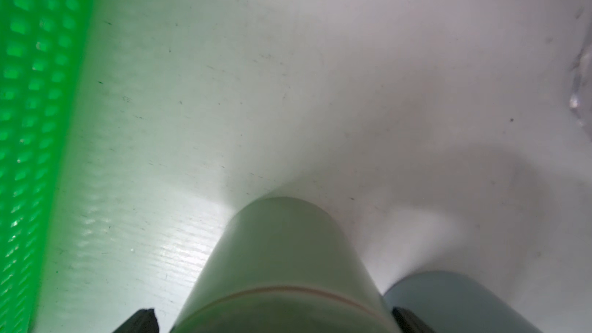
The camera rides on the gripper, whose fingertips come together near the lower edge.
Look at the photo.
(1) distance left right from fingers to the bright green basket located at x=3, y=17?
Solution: 3.5 in left or so.
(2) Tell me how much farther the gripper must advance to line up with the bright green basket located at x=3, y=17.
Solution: 1.2 in.
